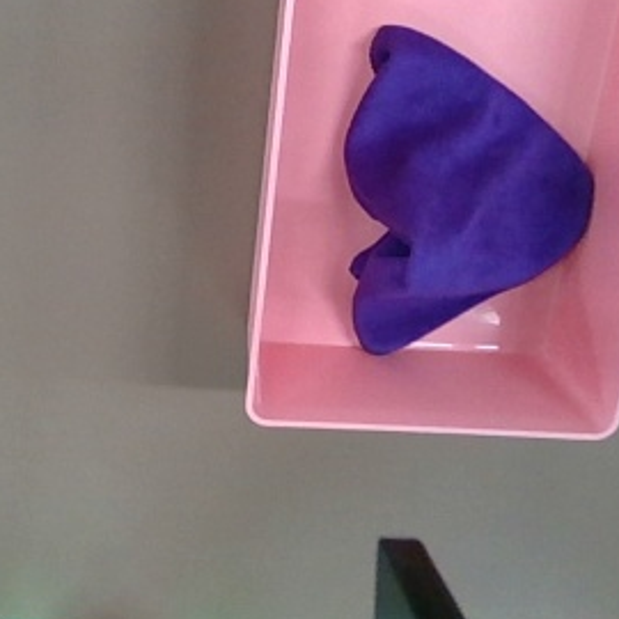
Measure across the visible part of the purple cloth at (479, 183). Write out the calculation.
Actual size: about 15.9 cm
Opposite edges: (353, 191), (591, 177)
Apparent size = sqrt((591 - 353)^2 + (191 - 177)^2) = 238 px
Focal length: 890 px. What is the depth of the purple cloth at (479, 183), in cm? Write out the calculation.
Depth = focal length * actual size / apparent size = 890 * 15.9 / 238 = 59.5 cm
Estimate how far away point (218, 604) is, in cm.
72.9
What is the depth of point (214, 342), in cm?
64.9
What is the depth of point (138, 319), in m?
0.642
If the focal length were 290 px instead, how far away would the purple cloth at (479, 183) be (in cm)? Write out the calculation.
Depth = focal length * actual size / apparent size = 290 * 15.9 / 238 = 19.4 cm
